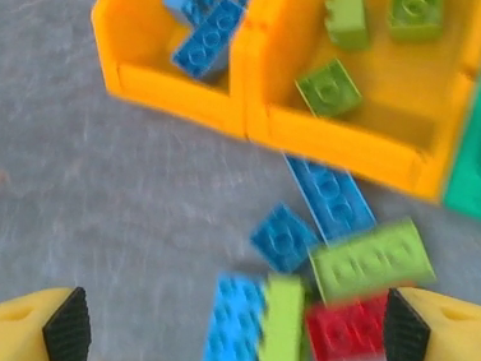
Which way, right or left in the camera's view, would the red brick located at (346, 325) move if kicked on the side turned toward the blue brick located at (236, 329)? right
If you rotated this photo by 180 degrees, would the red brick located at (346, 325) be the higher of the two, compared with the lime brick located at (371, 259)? yes
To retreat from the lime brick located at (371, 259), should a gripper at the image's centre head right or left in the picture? left
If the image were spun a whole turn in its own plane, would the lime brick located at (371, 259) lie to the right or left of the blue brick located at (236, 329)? right
